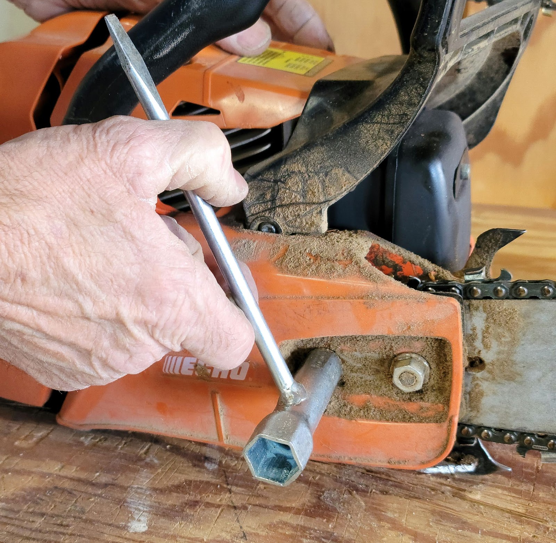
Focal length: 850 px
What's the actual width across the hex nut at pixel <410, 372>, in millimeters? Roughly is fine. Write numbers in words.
eighteen millimetres

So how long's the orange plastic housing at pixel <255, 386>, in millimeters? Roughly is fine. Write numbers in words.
one hundred eighty-five millimetres

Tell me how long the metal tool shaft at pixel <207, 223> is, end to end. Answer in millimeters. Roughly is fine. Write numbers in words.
one hundred seventy-three millimetres

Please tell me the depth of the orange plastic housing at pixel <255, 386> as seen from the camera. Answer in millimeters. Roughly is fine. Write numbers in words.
four hundred millimetres

